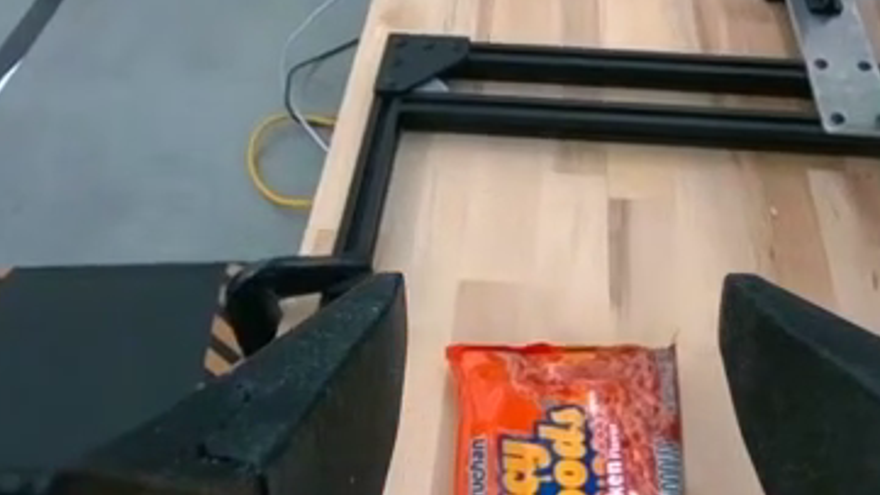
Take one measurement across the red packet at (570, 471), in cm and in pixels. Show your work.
Physical span ≈ 10.1 cm
Opposite edges: (454, 471), (681, 471)
Span in the image = 681 − 454 = 227 px
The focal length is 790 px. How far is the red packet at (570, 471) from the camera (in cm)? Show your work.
Depth = focal length × physical span ÷ span in the image = 790 × 10.1 ÷ 227 = 35.1 cm
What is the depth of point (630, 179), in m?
0.512
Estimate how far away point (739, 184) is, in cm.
50.9
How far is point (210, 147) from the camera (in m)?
1.653
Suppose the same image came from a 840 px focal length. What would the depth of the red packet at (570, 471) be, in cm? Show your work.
Depth = focal length × physical span ÷ span in the image = 840 × 10.1 ÷ 227 = 37.4 cm
